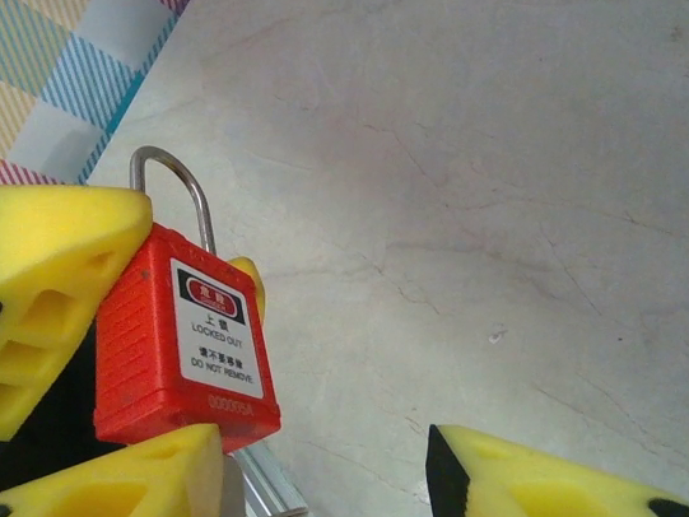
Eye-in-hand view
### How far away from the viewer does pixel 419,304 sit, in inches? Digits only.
12.5

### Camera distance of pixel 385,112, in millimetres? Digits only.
370

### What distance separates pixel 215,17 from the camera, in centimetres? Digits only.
53.1

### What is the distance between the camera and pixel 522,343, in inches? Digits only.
10.9

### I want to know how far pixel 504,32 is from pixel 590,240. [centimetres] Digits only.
15.2

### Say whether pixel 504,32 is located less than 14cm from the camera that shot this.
no

